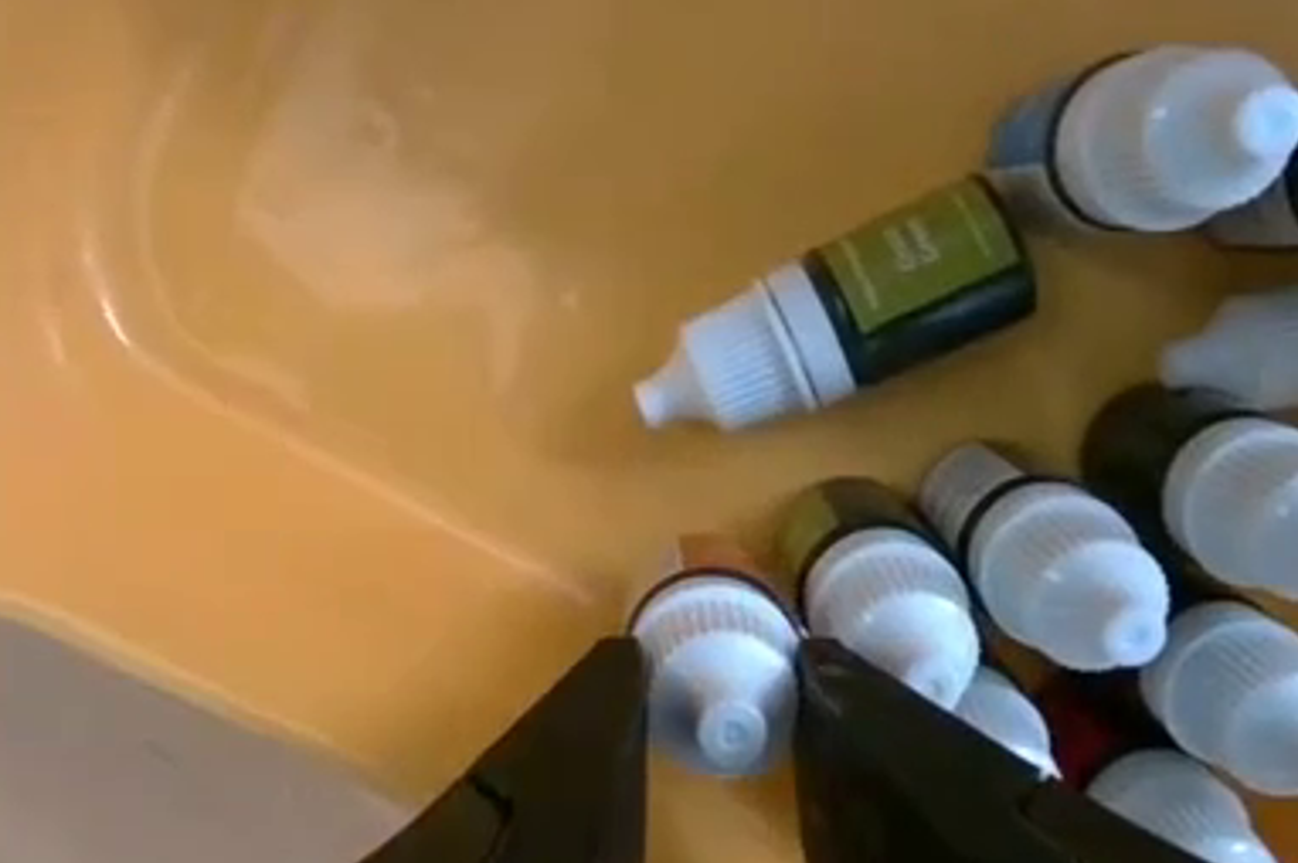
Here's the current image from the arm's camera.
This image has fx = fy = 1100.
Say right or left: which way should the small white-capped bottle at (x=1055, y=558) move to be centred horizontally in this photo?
left

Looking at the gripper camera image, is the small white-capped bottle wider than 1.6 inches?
no

